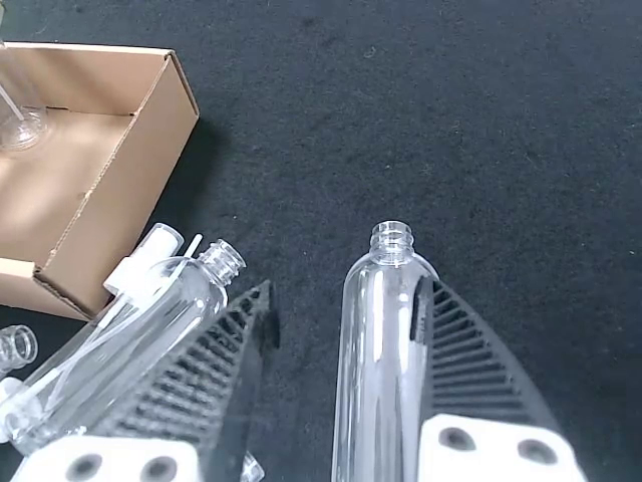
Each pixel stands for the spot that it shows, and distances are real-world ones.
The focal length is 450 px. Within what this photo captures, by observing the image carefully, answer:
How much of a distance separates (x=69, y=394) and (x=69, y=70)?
206 mm

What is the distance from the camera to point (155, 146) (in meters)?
0.252

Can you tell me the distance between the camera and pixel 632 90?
266mm

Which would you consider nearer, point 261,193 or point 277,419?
point 277,419

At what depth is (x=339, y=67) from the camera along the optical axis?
1.033ft

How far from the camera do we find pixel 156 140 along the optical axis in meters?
0.253

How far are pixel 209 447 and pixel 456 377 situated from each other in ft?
0.166

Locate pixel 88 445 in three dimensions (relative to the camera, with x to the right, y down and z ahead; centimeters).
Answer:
(-3.9, 3.6, 7.9)

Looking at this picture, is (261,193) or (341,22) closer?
(261,193)

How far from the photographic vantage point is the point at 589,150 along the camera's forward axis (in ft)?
0.809

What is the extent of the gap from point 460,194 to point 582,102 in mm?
99

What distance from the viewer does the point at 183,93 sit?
27.8 centimetres

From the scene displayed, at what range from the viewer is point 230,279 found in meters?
0.211

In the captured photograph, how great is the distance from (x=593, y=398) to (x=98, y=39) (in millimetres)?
422

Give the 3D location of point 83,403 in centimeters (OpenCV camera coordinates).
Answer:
(-9.6, 6.9, 18.9)

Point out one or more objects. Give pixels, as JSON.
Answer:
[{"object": "uncapped bottle", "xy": [386, 321]}]

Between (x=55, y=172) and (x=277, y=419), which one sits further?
(x=55, y=172)

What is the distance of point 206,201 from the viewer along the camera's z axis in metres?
0.264
